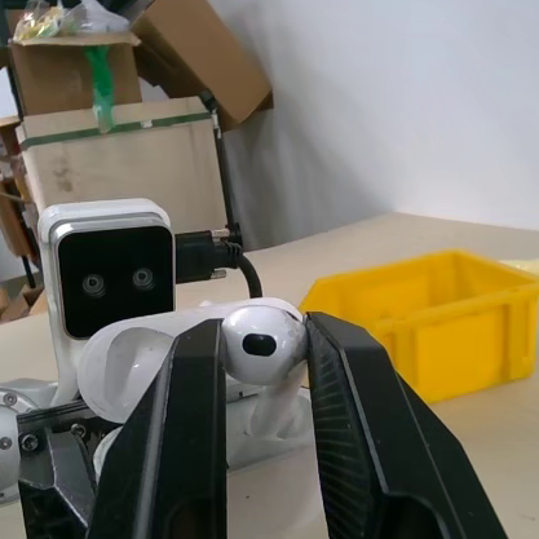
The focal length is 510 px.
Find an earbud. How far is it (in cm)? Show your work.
Pixel: (264, 339)
Edges: (264, 305), (264, 384)
Apparent size = 384 - 305 = 79 px
True size ≈ 1.5 cm
Depth = focal length * true size / apparent size = 510 * 1.5 / 79 = 9.7 cm
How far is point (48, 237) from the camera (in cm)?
17.9
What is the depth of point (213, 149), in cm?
112.0
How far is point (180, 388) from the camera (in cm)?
7.1
